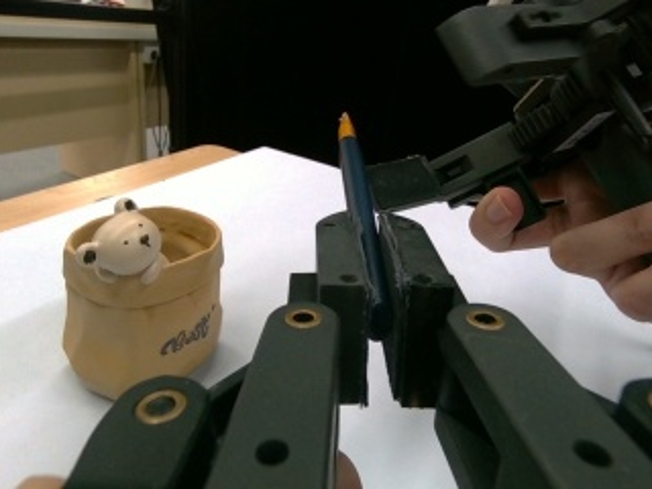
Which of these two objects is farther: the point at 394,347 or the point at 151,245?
the point at 151,245

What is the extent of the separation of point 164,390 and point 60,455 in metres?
0.181

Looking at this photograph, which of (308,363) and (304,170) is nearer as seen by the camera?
(308,363)

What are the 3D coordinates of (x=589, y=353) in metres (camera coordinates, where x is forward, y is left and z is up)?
(0.317, -0.189, -0.078)

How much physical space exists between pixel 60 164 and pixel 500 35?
2472 millimetres

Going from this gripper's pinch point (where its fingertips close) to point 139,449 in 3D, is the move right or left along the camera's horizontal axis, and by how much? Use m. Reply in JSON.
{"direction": "left", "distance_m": 0.031}

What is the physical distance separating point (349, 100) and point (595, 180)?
108.6cm

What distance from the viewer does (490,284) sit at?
0.385 metres

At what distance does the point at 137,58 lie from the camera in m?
1.739

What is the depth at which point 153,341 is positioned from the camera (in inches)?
8.37

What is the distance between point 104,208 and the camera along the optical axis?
416mm

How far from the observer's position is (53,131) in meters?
1.568

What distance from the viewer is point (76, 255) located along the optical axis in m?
0.177

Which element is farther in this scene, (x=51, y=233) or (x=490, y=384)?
(x=51, y=233)

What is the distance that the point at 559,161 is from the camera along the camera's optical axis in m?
0.214

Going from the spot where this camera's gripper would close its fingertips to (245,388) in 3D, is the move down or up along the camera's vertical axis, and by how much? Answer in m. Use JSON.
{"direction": "down", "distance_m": 0.018}

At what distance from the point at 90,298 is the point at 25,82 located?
1.609 m

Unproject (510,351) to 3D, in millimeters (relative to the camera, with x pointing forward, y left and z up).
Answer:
(68, -28, -16)

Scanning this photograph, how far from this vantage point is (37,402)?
219 mm

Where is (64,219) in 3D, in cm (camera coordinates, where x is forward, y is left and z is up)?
(38.6, 23.2, 2.2)

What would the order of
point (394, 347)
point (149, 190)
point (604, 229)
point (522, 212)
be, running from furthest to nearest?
point (149, 190), point (522, 212), point (604, 229), point (394, 347)

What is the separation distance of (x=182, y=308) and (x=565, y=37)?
0.638 ft

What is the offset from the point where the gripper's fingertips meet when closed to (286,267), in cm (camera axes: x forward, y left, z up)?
(25.3, 4.1, -1.7)

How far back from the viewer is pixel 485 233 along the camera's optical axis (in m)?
0.209

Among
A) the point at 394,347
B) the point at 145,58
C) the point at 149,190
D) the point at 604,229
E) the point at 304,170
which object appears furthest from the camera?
the point at 145,58

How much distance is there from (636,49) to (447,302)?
0.470 feet

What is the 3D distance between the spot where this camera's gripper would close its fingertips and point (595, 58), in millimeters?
112
